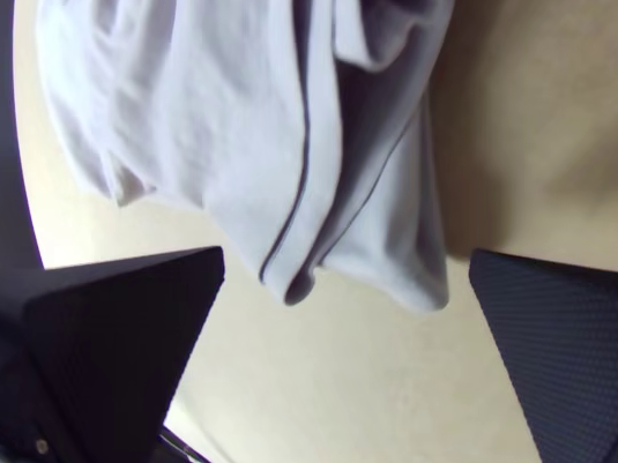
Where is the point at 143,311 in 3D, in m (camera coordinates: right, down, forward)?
(-0.034, 0.017, 0.075)

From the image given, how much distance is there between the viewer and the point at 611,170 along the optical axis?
3.91 inches

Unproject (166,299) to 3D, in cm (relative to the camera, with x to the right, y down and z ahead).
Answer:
(-3.1, 1.6, 8.3)

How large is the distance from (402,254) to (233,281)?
12.7 centimetres

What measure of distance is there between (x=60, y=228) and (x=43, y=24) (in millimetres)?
282

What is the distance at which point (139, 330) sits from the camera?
0.074 m

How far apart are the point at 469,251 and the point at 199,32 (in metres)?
0.125

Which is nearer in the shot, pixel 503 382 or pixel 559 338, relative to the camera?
pixel 559 338

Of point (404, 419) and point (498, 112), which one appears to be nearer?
point (498, 112)

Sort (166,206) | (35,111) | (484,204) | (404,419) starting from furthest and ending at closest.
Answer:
(35,111)
(166,206)
(404,419)
(484,204)

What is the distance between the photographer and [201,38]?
0.121 metres

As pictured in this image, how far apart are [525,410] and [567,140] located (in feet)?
0.274

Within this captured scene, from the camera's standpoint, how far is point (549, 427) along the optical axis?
0.068 metres

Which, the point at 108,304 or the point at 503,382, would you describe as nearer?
the point at 108,304

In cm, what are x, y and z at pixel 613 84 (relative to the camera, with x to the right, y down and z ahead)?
(9.3, -4.1, 8.9)

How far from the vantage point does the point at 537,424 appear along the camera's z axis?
7.3cm

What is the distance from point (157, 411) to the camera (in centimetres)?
8.0

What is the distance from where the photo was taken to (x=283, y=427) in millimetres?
269

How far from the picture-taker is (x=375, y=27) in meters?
0.089

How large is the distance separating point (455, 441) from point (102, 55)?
0.268m

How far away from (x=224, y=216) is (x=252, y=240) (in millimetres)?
20

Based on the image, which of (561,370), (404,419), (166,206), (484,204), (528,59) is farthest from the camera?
(166,206)

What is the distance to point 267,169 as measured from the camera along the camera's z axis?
0.136 m
